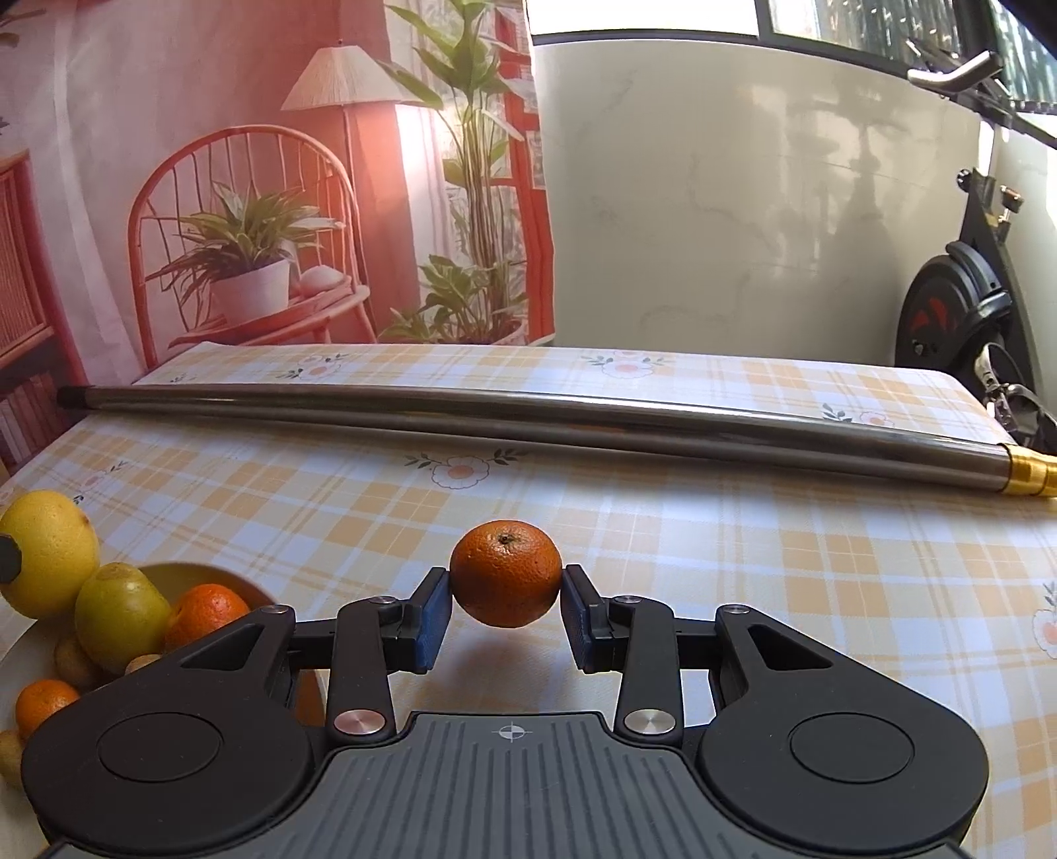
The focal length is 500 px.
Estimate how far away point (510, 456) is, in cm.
27.4
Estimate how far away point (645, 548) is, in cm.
20.5
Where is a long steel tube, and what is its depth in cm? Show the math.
Pixel: (552, 419)
Endpoints: (557, 444), (562, 393)
Size in the image = sqrt((562 - 557)^2 + (444 - 393)^2) = 51 px
True size: about 2.8 cm
Depth = focal length * true size / size in the image = 500 * 2.8 / 51 = 27.5 cm
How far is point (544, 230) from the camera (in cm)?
108.5
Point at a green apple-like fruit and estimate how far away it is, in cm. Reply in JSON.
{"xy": [119, 612], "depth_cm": 14.0}
